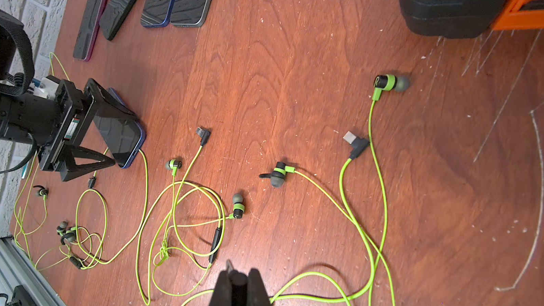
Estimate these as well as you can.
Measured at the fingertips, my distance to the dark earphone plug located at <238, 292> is 17 millimetres.
